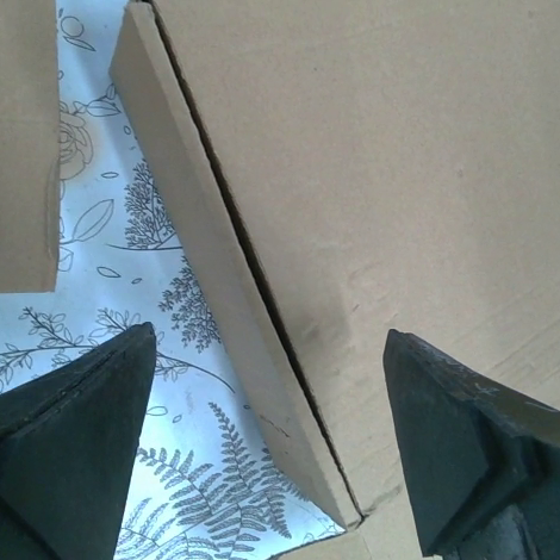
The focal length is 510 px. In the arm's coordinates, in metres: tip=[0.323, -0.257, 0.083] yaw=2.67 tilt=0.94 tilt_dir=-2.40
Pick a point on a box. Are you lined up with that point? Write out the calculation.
Box: pixel (430, 149)
Going straight down, the gripper lands at: (248, 337)
Offset right in the image ≈ 0.067 m
Offset up in the image ≈ 0.065 m
Image right, in the arm's axes = (cos(yaw), sin(yaw)) = (cos(2.67), sin(2.67)) = (-0.891, 0.454)
Image up, in the arm's axes = (-sin(yaw), cos(yaw)) = (-0.454, -0.891)
Move = offset right × image right + offset up × image up = 0.067 × (-0.891, 0.454) + 0.065 × (-0.454, -0.891) = (-0.089, -0.027) m
Goal = tip + move = (0.323, -0.257) + (-0.089, -0.027) = (0.234, -0.284) m
Length of the move = √((-0.089)² + (-0.027)²) = 0.093 m
Lined up (within 0.02 m)? 0.093 ≥ 0.02, so no
